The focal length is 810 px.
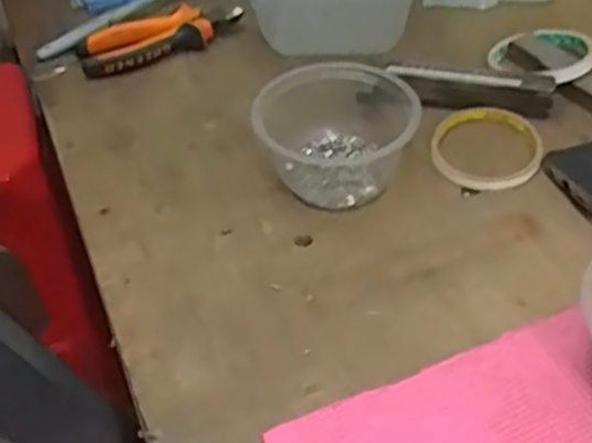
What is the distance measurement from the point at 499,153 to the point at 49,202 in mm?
617

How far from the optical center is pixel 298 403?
1.534 feet

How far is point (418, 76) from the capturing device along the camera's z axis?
2.043ft

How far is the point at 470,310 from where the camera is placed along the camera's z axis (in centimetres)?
51.3

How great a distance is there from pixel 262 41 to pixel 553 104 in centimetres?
25.7

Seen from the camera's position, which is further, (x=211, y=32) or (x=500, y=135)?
(x=211, y=32)

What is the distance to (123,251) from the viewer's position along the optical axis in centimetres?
55.5

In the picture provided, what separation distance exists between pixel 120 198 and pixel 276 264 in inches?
5.24

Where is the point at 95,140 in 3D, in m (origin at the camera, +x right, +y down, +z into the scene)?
(-0.156, -0.063, 0.633)

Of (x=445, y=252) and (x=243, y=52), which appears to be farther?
(x=243, y=52)

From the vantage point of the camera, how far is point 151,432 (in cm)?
46.1

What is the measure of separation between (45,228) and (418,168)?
601 millimetres

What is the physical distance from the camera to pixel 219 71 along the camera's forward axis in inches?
26.77

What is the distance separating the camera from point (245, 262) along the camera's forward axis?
0.541 m

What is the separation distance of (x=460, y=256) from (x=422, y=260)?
2.6 centimetres

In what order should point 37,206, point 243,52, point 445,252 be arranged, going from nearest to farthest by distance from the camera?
point 445,252 → point 243,52 → point 37,206

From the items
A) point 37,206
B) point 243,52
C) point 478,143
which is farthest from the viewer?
point 37,206

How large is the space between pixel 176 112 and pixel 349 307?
234 mm

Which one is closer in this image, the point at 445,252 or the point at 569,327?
the point at 569,327

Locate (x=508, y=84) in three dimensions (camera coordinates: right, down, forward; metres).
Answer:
(0.163, -0.105, 0.617)

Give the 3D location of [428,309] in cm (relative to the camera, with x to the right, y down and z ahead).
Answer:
(8.4, 5.6, 51.6)

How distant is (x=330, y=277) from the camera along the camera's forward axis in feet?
1.755

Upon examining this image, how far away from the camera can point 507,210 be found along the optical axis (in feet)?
1.861
